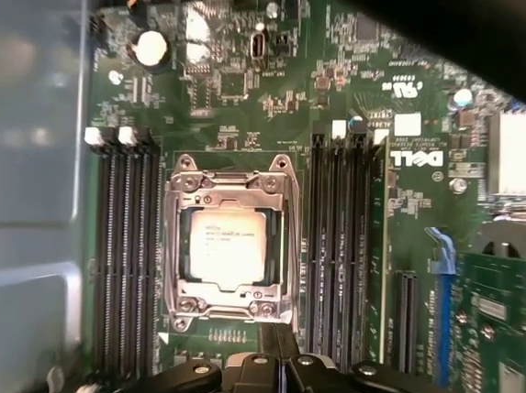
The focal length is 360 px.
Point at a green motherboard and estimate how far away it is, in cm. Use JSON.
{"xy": [308, 86], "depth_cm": 20.1}
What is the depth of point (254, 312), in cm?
20.1
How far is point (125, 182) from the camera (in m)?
0.21
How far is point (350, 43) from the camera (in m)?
0.20
